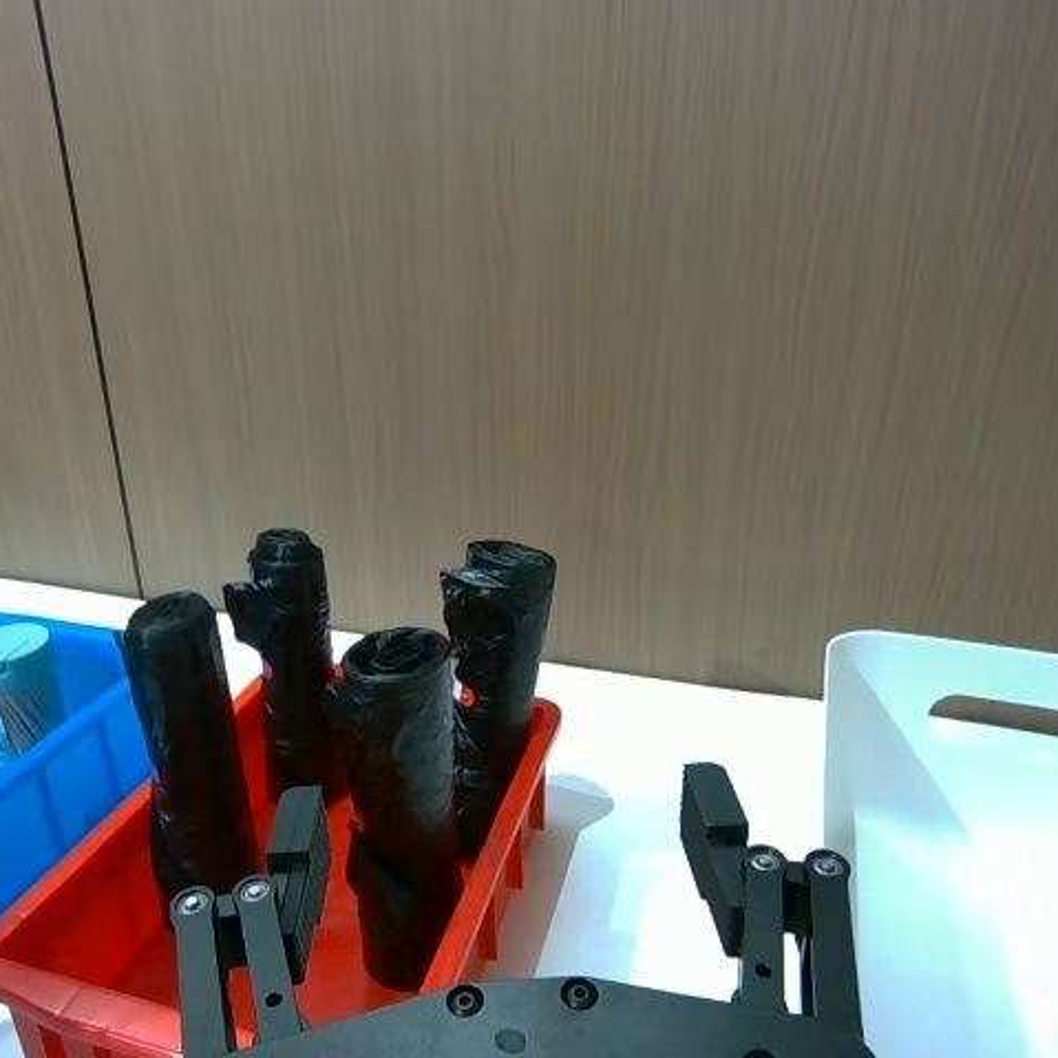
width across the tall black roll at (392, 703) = 3.9 centimetres
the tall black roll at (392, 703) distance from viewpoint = 33.0 centimetres
